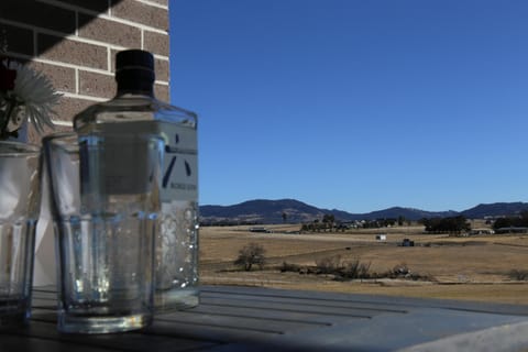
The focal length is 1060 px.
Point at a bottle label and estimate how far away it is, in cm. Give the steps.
Position in the image: (179, 164)
Opposite edges: (178, 125), (179, 199)
Apparent size = √((179 − 178)² + (199 − 125)²) = 74 px
Physical size ≈ 6.3 cm
Distance = focal length × physical size ÷ apparent size = 1060 × 6.3 ÷ 74 = 90.2 cm
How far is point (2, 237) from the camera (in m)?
0.866
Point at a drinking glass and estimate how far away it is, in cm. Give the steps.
Position in the image: (105, 228)
Opposite edges: (105, 135), (105, 331)
Apparent size = 331 − 135 = 196 px
Physical size ≈ 14.9 cm
Distance = focal length × physical size ÷ apparent size = 1060 × 14.9 ÷ 196 = 80.6 cm
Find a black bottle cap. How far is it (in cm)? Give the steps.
Position in the image: (134, 72)
Opposite edges: (129, 50), (141, 91)
Apparent size = √((141 − 129)² + (91 − 50)²) = 43 px
Physical size ≈ 3.7 cm
Distance = focal length × physical size ÷ apparent size = 1060 × 3.7 ÷ 43 = 91.2 cm
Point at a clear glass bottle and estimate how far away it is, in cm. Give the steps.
Position in the image: (175, 171)
Opposite edges: (124, 52), (193, 305)
Apparent size = √((193 − 124)² + (305 − 52)²) = 262 px
Physical size ≈ 22.6 cm
Distance = focal length × physical size ÷ apparent size = 1060 × 22.6 ÷ 262 = 91.4 cm
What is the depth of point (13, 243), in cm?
87.0
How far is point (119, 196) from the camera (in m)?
0.803
